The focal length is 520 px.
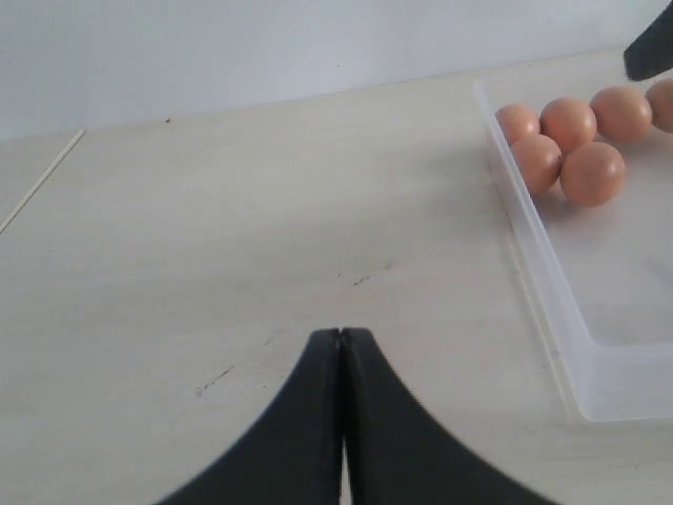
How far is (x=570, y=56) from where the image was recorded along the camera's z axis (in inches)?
25.14

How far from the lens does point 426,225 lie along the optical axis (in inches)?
16.08

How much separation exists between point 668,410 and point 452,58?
1.587ft

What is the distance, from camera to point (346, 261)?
389mm

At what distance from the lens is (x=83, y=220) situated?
0.503 meters

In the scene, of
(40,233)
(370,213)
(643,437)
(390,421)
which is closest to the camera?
(390,421)

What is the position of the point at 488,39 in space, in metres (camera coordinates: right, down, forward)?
(0.185, -0.228, 0.628)

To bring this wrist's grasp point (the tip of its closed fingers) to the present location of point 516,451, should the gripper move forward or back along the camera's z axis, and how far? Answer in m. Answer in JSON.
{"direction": "forward", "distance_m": 0.137}

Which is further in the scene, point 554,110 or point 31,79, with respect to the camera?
point 31,79

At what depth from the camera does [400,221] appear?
0.419m

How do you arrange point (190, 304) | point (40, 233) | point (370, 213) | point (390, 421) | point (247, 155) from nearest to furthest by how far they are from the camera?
point (390, 421) < point (190, 304) < point (370, 213) < point (40, 233) < point (247, 155)

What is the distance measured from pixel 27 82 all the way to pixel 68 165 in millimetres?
139

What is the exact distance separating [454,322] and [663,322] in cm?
11.7

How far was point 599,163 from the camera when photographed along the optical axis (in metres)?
0.366

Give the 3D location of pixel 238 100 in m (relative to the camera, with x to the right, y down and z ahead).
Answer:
(-0.124, -0.166, 0.669)

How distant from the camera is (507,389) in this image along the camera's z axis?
0.285m

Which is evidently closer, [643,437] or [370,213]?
[643,437]

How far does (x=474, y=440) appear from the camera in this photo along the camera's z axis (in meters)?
0.265

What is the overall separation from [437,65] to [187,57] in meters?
0.307

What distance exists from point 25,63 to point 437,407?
2.086 ft

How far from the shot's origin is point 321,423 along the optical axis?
7.9 centimetres

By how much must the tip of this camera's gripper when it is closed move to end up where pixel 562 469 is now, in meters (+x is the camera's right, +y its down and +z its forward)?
(0.106, 0.081, 0.127)

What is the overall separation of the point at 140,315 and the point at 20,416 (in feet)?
0.306

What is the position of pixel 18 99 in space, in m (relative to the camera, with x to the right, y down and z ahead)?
(-0.405, -0.166, 0.670)

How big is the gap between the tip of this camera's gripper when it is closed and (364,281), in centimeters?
25.1

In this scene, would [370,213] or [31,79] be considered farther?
[31,79]

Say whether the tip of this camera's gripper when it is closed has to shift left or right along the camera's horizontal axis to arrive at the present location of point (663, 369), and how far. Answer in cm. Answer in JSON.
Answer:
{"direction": "right", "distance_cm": 15.1}
